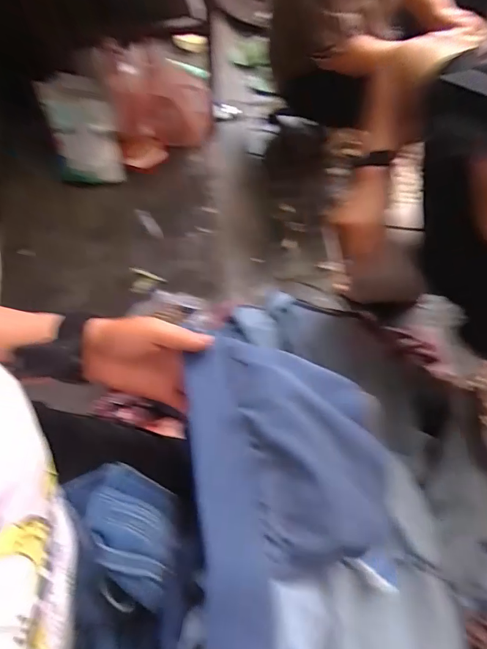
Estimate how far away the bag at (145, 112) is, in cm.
105.8
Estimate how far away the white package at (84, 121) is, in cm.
103.7
